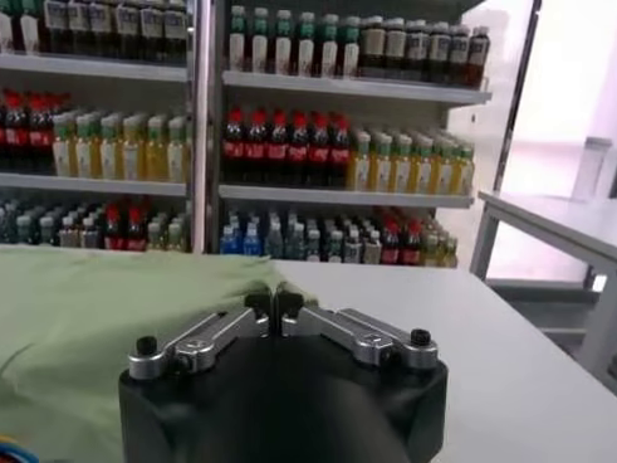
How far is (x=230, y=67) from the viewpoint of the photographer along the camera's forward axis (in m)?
1.31

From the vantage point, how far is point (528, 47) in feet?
4.14

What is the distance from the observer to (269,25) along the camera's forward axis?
1.31 metres

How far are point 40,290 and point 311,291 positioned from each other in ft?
1.06

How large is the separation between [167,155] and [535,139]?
1745 millimetres

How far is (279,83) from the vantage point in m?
1.31

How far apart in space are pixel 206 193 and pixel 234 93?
47.5 cm

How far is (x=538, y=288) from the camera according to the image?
2338mm

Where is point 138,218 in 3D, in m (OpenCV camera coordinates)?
(-0.580, -0.045, 1.390)

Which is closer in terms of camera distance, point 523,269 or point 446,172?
point 446,172

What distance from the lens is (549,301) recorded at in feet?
7.76

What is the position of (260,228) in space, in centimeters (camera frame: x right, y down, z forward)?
(-17.8, -1.1, 152.9)

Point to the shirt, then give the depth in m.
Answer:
[18,327], 0.388 m

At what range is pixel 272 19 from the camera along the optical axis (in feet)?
4.31

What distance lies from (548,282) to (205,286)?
2.37 meters

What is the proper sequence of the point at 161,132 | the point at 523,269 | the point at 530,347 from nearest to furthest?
1. the point at 530,347
2. the point at 161,132
3. the point at 523,269

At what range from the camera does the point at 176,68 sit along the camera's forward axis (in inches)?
50.20

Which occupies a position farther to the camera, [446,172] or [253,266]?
[446,172]
